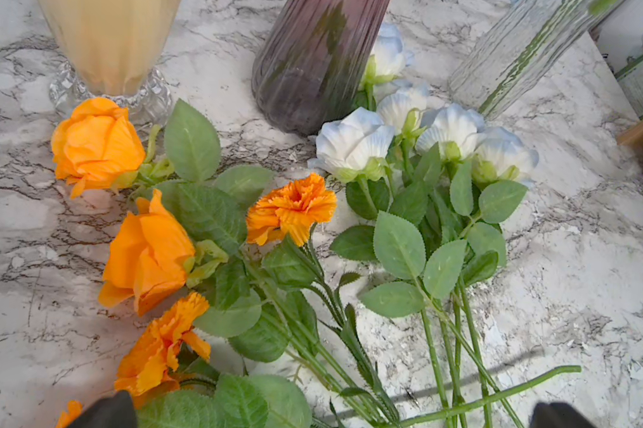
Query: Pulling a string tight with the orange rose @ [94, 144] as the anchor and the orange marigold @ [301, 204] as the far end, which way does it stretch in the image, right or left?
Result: right
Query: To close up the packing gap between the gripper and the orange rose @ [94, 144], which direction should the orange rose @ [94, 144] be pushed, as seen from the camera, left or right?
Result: right
